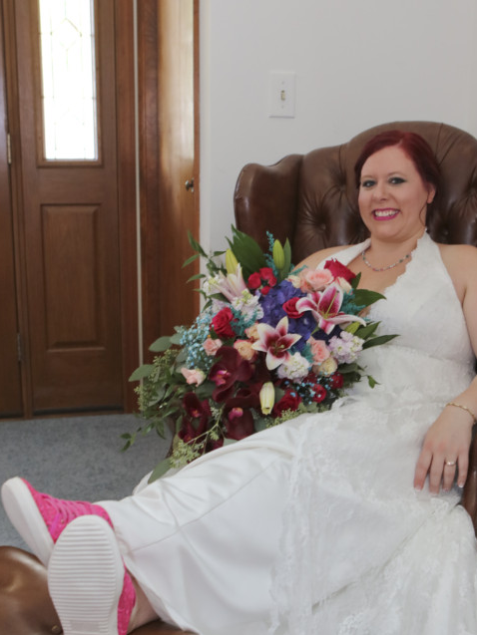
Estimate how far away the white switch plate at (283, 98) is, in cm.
260.2
